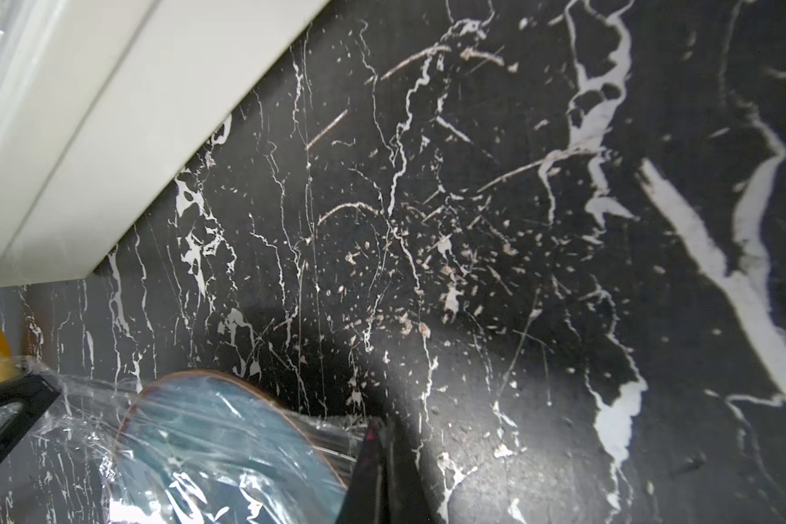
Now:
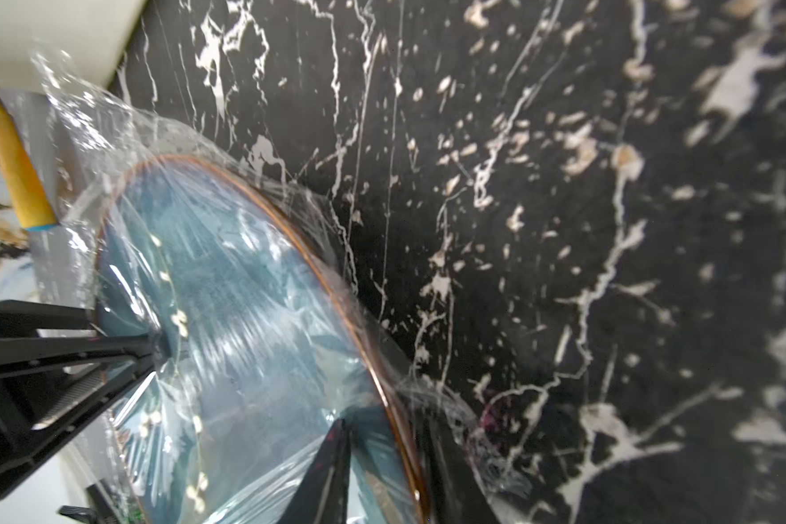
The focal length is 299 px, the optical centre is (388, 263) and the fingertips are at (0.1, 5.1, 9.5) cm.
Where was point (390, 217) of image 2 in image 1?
[323, 358]
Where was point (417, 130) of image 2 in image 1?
[330, 311]
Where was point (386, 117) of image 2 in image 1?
[313, 303]
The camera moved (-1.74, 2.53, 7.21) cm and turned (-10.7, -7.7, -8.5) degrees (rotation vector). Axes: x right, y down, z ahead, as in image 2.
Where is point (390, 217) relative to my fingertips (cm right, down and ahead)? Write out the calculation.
Same point in image 1: (323, 358)
Lens distortion: small, but non-square pixels can throw off triangulation
Depth ≈ 9.2 cm
Right of the camera = (x - centre x) · depth / focal length = (390 - 388) · 9.2 / 299 = 0.1 cm
Down from the camera = (y - centre y) · depth / focal length = (217 - 263) · 9.2 / 299 = -1.4 cm
Offset = (right, down, depth) - fingertips = (0.1, -1.4, 9.2) - (0.1, 5.1, 9.5) = (0.0, -6.5, -0.3) cm
Between the fingers? no
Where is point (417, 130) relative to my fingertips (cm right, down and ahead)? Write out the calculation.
Same point in image 1: (330, 311)
Lens distortion: small, but non-square pixels can throw off triangulation
Depth ≈ 8.4 cm
Right of the camera ≈ 0.8 cm
Down from the camera ≈ -3.5 cm
Offset = (right, down, depth) - fingertips = (0.8, -3.5, 8.4) - (0.1, 5.1, 9.5) = (0.7, -8.6, -1.1) cm
Between the fingers? no
